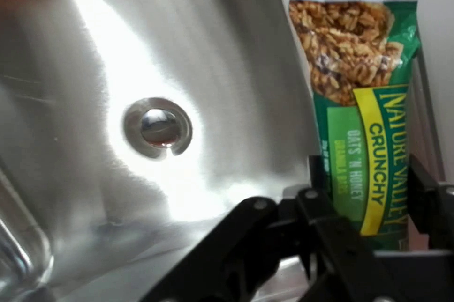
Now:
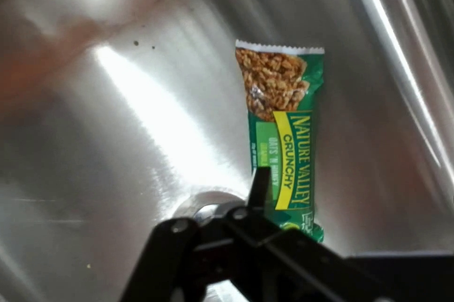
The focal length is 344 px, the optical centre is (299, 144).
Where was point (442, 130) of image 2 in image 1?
hidden
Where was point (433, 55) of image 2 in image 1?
hidden
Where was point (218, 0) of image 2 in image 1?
out of view
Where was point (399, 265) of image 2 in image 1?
on the gripper
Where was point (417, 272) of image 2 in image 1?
on the gripper
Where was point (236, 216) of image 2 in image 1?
on the gripper
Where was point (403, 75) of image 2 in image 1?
hidden
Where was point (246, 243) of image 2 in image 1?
on the gripper
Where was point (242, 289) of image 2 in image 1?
on the gripper
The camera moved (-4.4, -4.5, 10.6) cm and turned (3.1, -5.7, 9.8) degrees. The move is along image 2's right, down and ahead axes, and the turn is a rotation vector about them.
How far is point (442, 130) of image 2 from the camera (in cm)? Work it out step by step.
Match in image 1: hidden, so can't triangulate
Depth by eye ≈ 22.8 cm
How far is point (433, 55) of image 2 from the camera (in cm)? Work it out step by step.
Match in image 1: hidden, so can't triangulate
Depth by eye ≈ 21.3 cm
